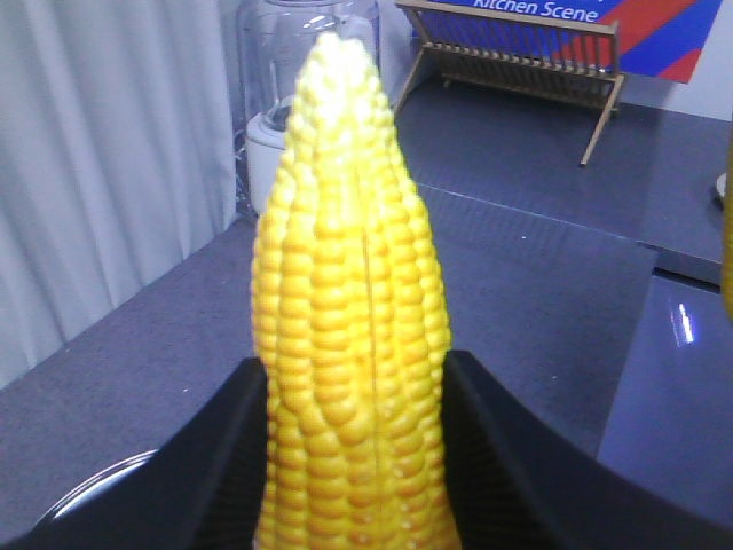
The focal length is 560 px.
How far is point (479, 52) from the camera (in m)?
1.265
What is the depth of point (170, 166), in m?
0.769
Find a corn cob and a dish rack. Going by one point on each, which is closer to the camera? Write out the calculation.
Corn cob: pixel (349, 264), depth ≈ 10.6 cm
Dish rack: pixel (521, 59), depth ≈ 123.1 cm
Depths: 10.6 < 123.1
Closer to the camera: corn cob
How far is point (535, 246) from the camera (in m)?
0.906
